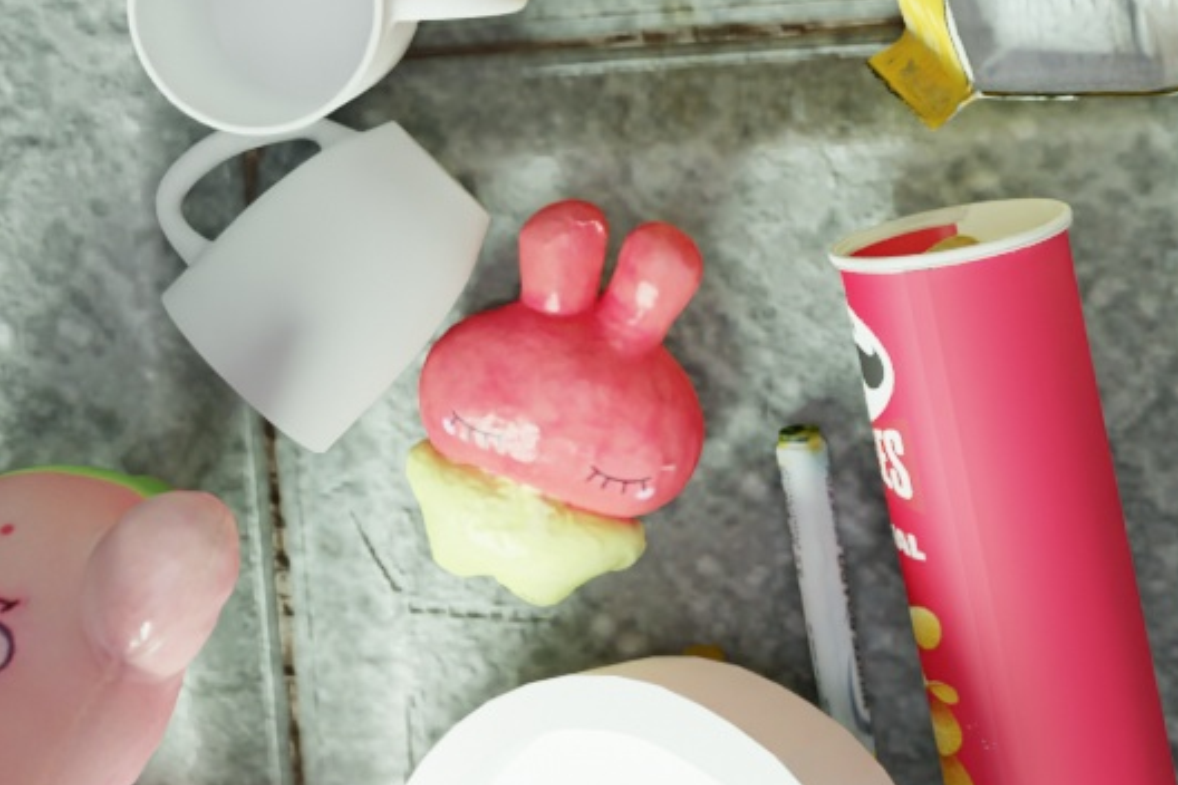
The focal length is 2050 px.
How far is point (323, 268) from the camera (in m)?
0.61
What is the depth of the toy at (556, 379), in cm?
64.5
